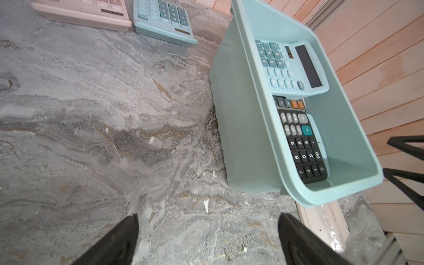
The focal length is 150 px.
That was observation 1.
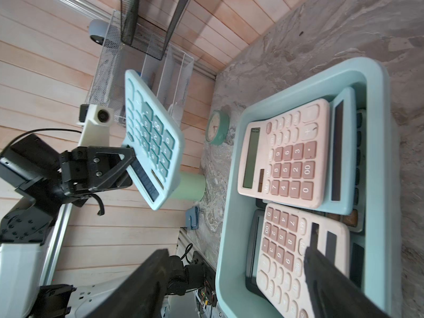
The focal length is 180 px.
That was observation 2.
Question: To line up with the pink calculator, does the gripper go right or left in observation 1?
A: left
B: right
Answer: A

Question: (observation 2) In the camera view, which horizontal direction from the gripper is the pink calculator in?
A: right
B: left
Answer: A

